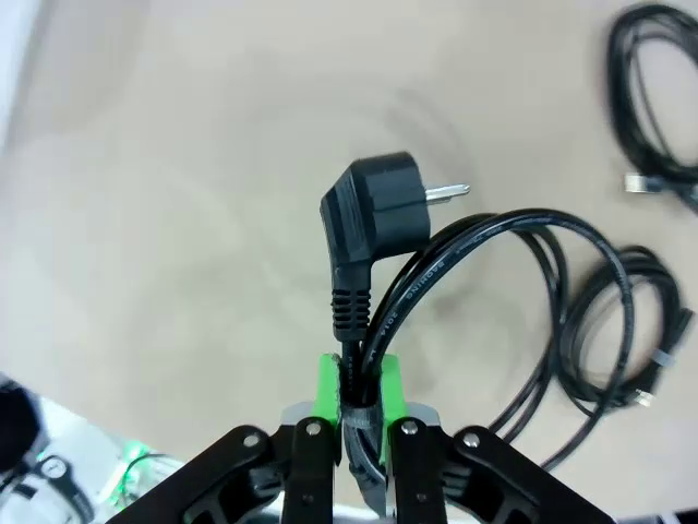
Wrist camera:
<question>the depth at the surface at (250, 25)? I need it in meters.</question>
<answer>0.224 meters.</answer>
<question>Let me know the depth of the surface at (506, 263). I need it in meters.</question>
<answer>0.257 meters.</answer>
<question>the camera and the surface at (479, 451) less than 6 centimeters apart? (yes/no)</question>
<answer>No.</answer>
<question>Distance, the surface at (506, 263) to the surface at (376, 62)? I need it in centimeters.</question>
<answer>15.9 centimeters.</answer>
